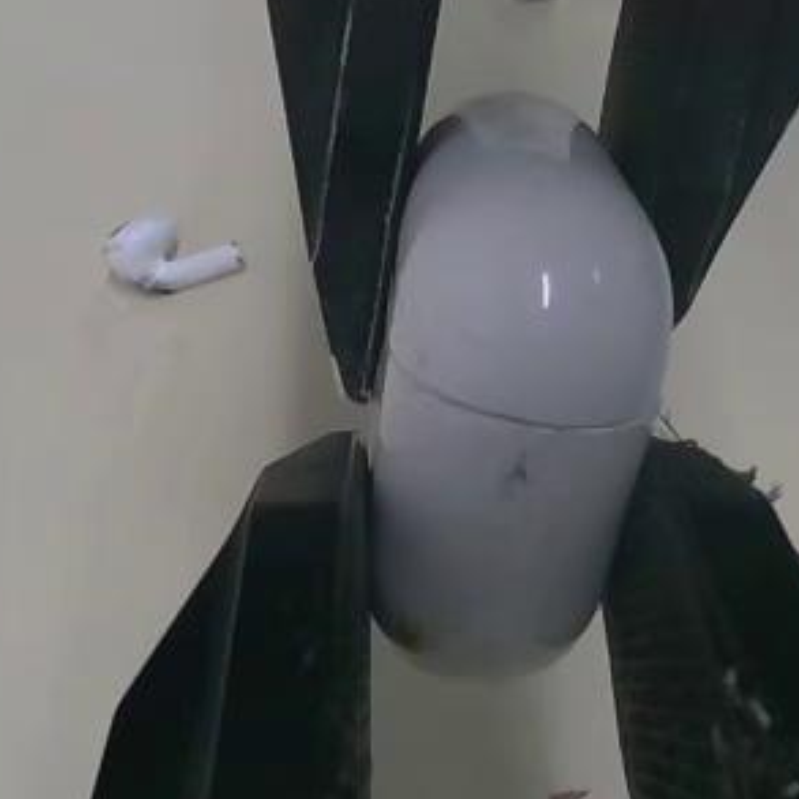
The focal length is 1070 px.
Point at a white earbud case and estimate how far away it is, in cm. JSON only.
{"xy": [522, 399], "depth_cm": 7.4}
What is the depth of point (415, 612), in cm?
8.3
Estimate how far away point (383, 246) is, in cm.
9.1
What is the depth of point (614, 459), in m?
0.077
